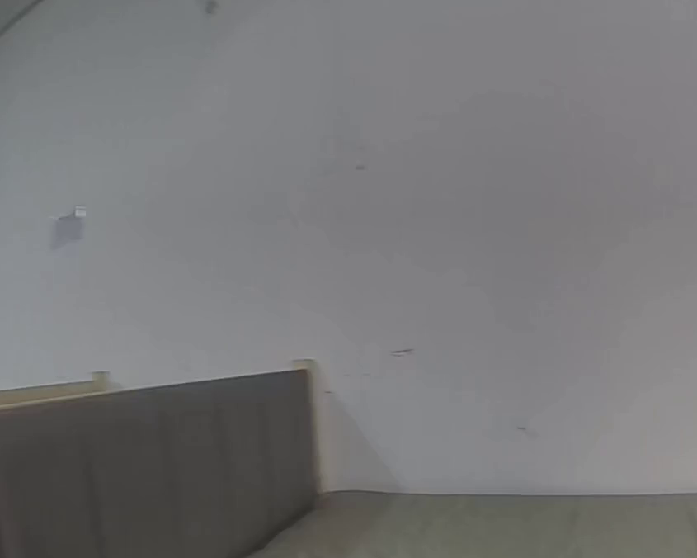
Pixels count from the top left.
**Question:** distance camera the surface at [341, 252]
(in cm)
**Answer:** About 135.8 cm.

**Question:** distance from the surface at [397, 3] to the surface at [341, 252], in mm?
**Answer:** About 872 mm.

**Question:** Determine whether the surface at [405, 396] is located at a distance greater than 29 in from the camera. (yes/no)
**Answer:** Yes.

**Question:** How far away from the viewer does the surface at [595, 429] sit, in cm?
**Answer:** About 105.5 cm.

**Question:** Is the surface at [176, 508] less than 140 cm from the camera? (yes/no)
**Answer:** Yes.

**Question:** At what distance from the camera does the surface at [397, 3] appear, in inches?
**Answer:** About 56.0 in.

